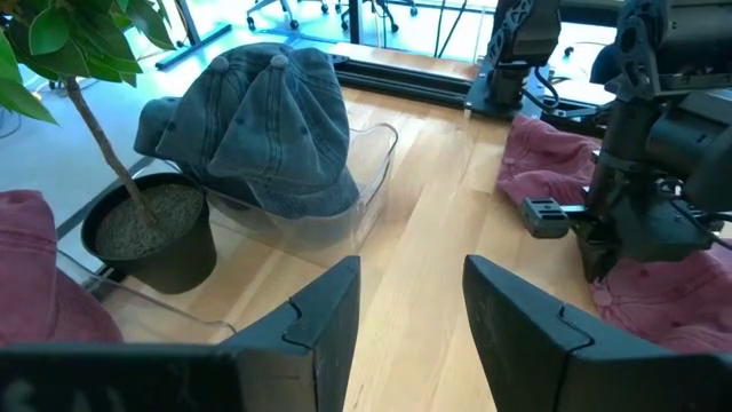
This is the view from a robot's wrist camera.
If a wipe transition reveals the image starting from the right edge, is the gripper revealed before or after the grey top button seen at (278, 62)? Answer: before
If this photo were printed and then turned round through a full circle, which side would the hat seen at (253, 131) be on, right or left? Answer: left
In image coordinates where y increases downward, which object has the smaller y value: the grey top button seen at (278, 62) or the hat? Answer: the grey top button
